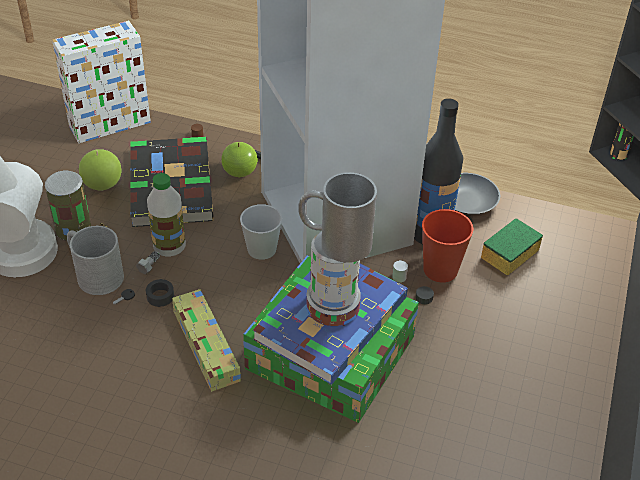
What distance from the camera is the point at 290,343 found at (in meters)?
1.49

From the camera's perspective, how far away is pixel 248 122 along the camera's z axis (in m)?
3.09

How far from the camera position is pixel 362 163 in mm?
1615

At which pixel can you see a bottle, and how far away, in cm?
[166, 217], 170.8 cm

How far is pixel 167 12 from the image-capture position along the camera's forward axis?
3.54 metres

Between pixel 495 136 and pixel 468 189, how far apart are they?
3.933 ft

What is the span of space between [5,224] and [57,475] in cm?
45.1

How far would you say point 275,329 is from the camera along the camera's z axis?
1510 mm

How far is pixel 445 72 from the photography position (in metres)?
3.31

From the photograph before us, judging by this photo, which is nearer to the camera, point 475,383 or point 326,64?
point 326,64

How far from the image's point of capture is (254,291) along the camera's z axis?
67.70 inches

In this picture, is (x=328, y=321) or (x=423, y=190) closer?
(x=328, y=321)

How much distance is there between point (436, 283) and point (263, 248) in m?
0.32

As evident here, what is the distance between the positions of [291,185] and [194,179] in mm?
189

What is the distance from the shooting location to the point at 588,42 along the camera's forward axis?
3.46 metres

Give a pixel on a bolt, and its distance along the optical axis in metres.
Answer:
(147, 263), 1.729 metres

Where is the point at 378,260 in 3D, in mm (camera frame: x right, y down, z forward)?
(108, 38, 1782)

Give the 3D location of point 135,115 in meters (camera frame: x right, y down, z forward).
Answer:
(-0.385, -0.260, 2.022)
